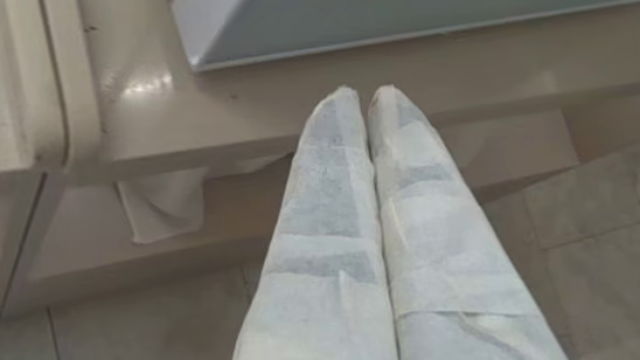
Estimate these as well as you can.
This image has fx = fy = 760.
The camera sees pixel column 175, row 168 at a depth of 0.41 meters.
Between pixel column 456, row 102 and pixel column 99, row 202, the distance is 0.52 meters.
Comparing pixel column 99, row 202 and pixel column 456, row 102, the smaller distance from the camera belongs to pixel column 456, row 102.
